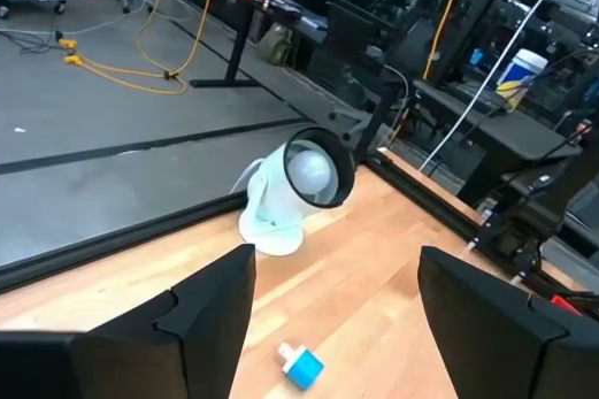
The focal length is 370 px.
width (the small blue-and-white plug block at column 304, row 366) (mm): 34
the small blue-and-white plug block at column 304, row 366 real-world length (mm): 52
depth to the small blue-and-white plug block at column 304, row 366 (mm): 397
